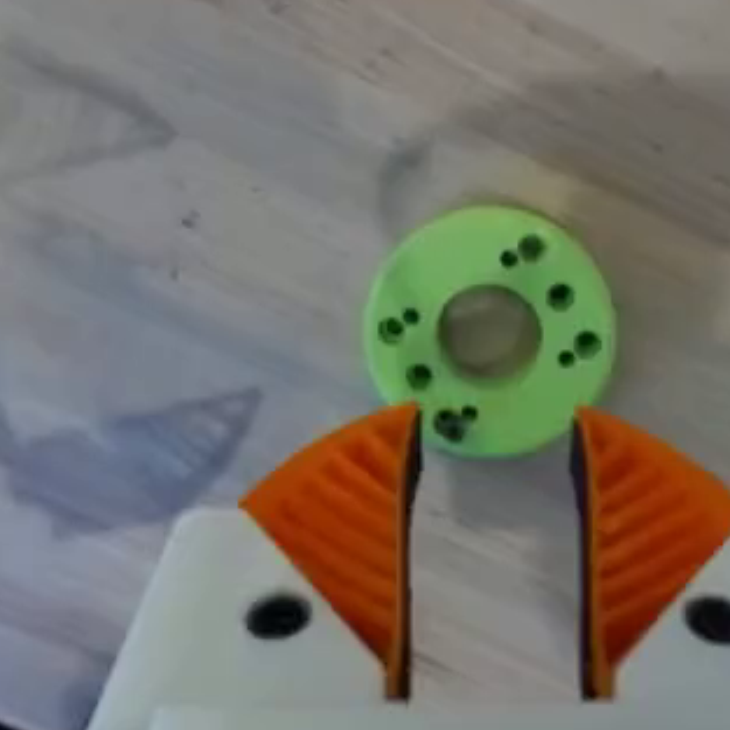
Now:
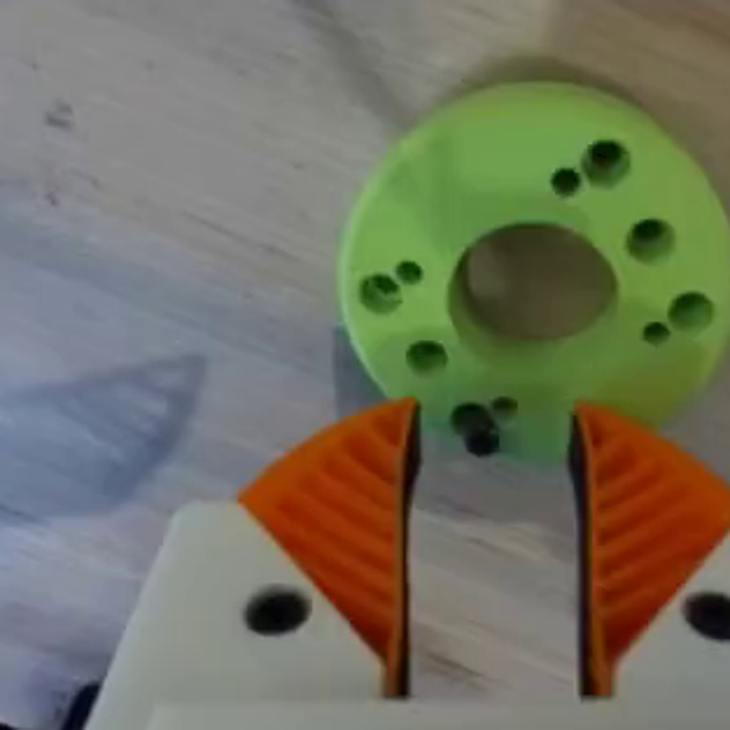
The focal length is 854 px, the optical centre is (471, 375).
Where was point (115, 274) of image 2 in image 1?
[208, 327]
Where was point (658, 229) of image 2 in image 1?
[565, 290]
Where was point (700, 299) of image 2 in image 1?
[592, 337]
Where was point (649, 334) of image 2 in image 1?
[562, 359]
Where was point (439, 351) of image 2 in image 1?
[427, 372]
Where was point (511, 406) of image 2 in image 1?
[474, 413]
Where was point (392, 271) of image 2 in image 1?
[400, 316]
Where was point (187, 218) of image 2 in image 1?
[264, 289]
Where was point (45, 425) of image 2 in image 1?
[133, 444]
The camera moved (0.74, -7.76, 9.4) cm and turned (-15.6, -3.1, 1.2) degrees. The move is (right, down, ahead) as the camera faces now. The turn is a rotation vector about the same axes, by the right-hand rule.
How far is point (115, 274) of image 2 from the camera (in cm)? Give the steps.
Same point in image 1: (208, 327)
Lens distortion: small
Corrected for the turn = (208, 327) rotated by (15.6, 3.1, -1.2) degrees = (242, 92)
Shift in y = 92 − 274 = -182 px
Pixels from centre = 92 − 375 = -283 px
Depth = (focal length × move down − pixels from centre × move ahead) ÷ shift = (854 × (-7.76) − (-283) × 9.4) ÷ (-182) = (-6627.04 − (-2660.2)) ÷ (-182) = -3966.84 ÷ (-182) = 21.8 cm
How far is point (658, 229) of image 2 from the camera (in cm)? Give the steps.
Same point in image 1: (565, 290)
Lens distortion: small
Corrected for the turn = (565, 290) rotated by (15.6, 3.1, -1.2) degrees = (616, 38)
Shift in y = 38 − 229 = -191 px
Pixels from centre = 38 − 375 = -337 px
Depth = (focal length × move down − pixels from centre × move ahead) ÷ shift = (854 × (-7.76) − (-337) × 9.4) ÷ (-191) = (-6627.04 − (-3167.8)) ÷ (-191) = -3459.24 ÷ (-191) = 18.1 cm
